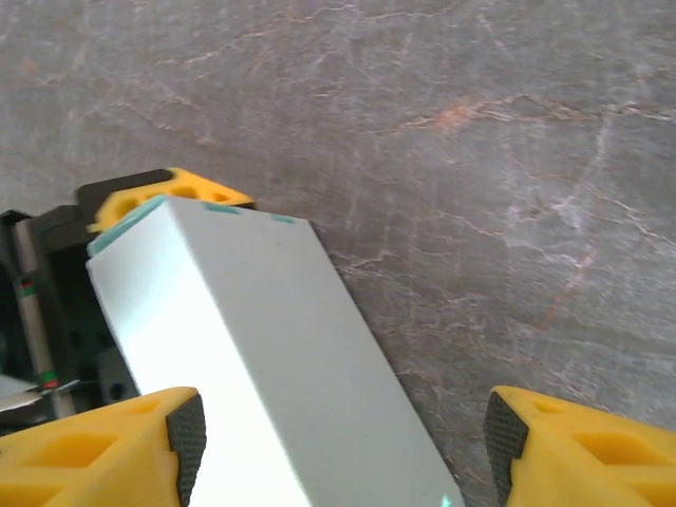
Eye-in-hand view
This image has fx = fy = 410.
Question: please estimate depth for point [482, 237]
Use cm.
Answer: The camera is 18.6 centimeters from point [482, 237].

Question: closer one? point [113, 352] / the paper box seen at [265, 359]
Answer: Should be the paper box seen at [265, 359].

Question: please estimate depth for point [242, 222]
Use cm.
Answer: It's 16.6 centimeters away.

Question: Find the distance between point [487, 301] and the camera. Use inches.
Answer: Estimated at 7.3 inches.

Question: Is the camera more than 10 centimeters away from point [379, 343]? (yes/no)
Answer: Yes.

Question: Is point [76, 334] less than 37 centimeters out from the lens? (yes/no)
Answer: Yes.

